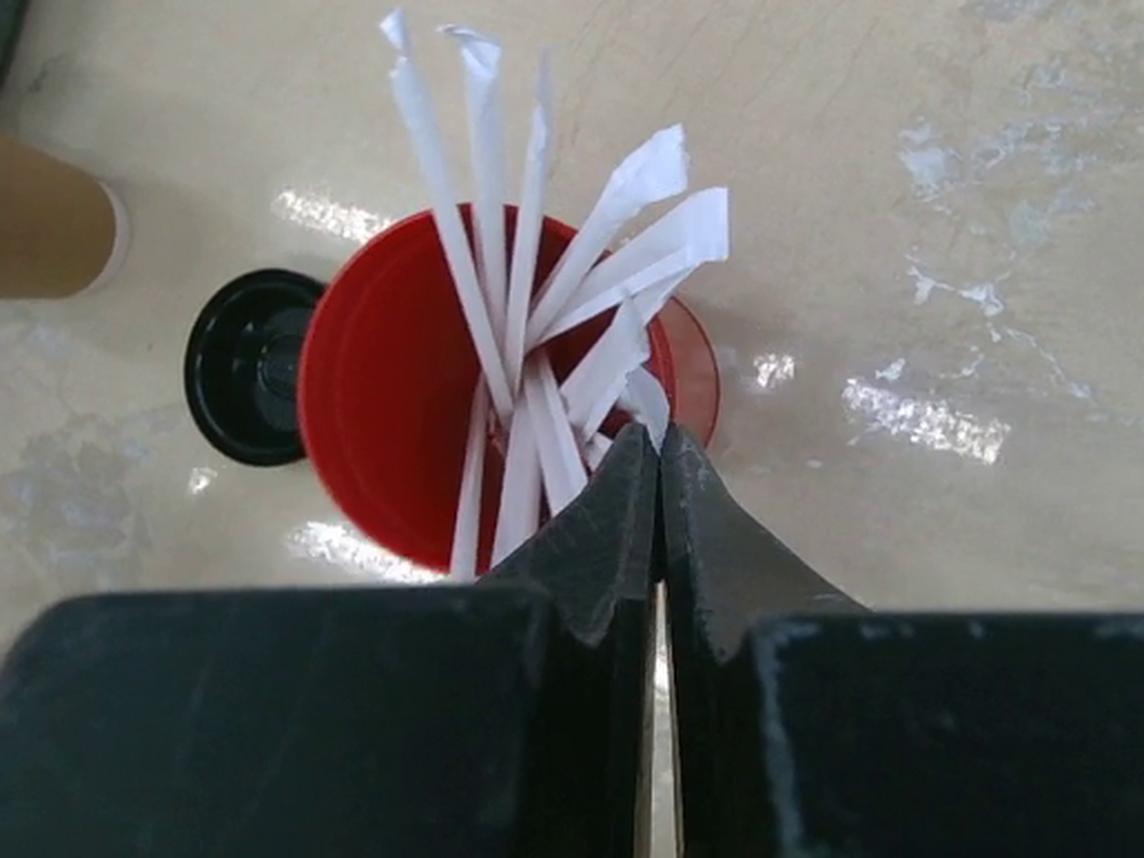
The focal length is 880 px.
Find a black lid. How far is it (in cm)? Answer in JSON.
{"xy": [244, 342], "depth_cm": 40.7}
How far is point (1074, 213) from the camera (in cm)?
36.3
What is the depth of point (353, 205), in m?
0.413
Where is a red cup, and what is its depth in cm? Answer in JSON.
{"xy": [389, 375], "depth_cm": 28.1}
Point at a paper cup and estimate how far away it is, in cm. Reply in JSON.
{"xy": [34, 231], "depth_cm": 36.8}
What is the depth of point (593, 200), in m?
0.395
